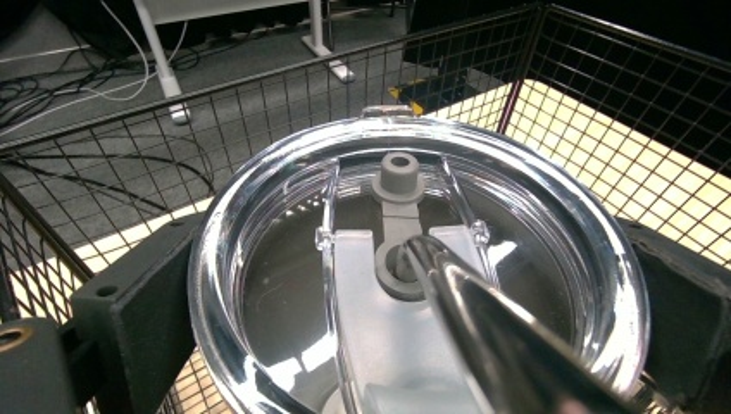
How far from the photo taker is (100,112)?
149.7 centimetres

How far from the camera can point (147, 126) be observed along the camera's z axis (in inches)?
57.67

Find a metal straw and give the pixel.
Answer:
(507, 337)

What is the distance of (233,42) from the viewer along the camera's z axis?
197.1cm

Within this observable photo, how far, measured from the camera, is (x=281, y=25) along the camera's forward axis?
6.731 feet

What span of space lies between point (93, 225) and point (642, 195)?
4.240 feet

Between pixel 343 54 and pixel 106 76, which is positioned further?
pixel 106 76

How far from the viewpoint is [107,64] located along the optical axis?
172.3cm

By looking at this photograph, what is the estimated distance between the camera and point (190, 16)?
158.1cm

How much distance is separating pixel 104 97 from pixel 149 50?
0.294 m

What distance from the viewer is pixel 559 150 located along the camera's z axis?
0.411 meters

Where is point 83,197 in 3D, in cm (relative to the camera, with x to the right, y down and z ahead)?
(-90.3, -3.2, 118.8)

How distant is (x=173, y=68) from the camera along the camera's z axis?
176.5 cm

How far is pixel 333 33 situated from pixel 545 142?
6.149 ft

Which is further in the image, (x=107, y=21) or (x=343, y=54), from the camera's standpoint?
(x=107, y=21)

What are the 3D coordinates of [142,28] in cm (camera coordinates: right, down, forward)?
(-96.4, -77.3, 160.2)

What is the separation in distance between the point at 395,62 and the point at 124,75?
1248mm
